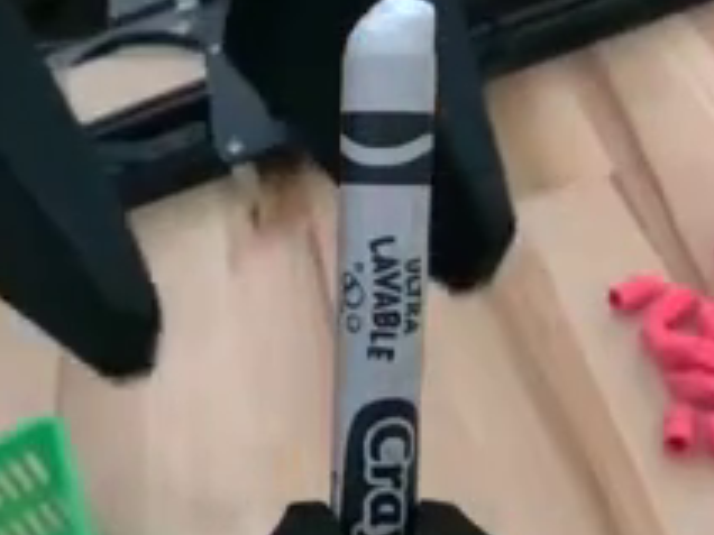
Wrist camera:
* **foreground pick, the silvery grey crayon at <368, 418> vs the spot at <712, 136>:** the silvery grey crayon at <368, 418>
* **the spot at <335, 92>/the spot at <442, 334> closer to camera:** the spot at <335, 92>
* **the spot at <557, 324> depth (from camera):** 45.0 cm
* **depth to the spot at <240, 301>:** 52.3 cm
* **camera range to the spot at <540, 193>:** 51.1 cm
